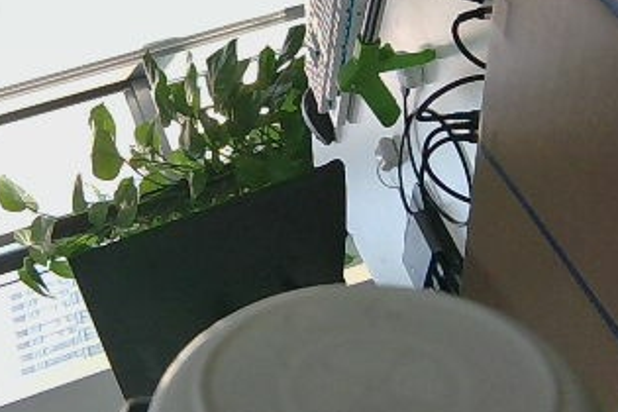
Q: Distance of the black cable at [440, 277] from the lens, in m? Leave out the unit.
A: 1.182
